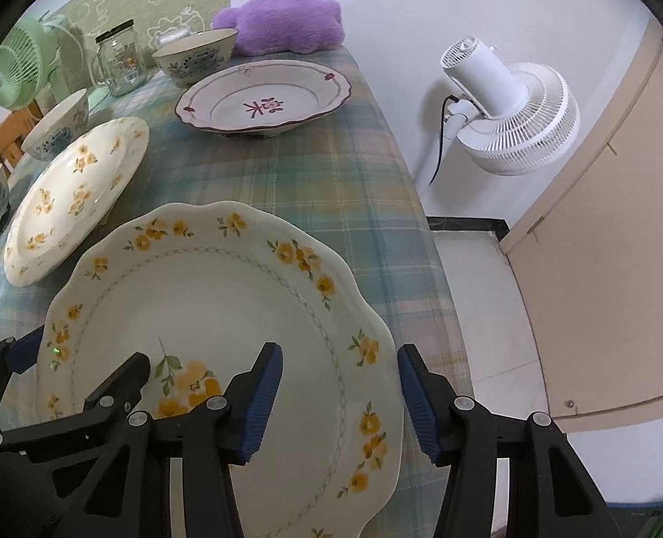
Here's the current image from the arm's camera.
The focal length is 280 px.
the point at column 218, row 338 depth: 13.5 centimetres
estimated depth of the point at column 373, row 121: 25.6 centimetres
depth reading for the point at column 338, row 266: 12.5 centimetres
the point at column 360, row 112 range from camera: 26.3 centimetres
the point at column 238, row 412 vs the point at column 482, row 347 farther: the point at column 482, row 347
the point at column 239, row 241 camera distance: 14.2 centimetres
